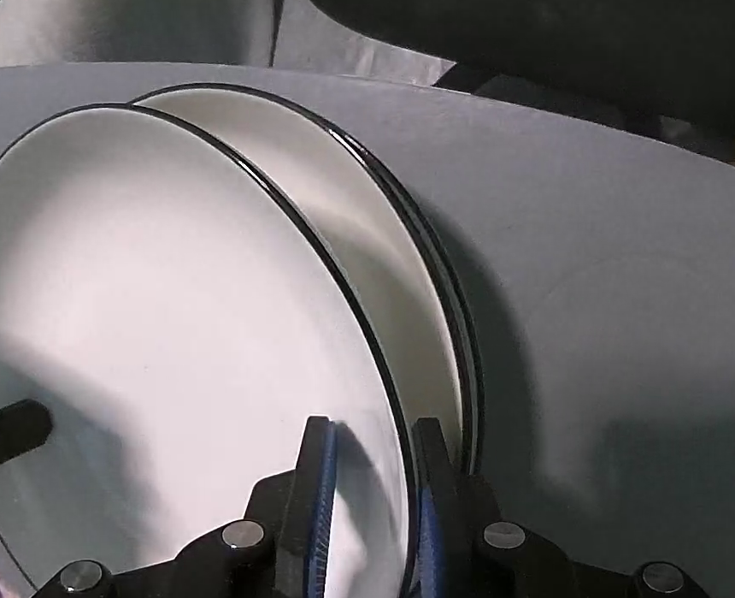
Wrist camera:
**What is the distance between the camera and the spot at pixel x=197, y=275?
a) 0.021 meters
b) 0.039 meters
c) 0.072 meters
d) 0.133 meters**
d

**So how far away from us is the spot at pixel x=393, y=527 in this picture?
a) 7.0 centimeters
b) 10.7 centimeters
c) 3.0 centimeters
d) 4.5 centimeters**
b

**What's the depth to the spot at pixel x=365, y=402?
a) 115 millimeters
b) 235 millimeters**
a

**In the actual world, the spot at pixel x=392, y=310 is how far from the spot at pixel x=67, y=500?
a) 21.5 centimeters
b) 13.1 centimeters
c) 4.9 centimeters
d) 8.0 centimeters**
b

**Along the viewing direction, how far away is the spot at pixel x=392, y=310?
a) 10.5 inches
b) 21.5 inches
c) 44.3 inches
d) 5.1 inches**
d

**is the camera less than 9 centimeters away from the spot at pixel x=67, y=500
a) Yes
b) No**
b

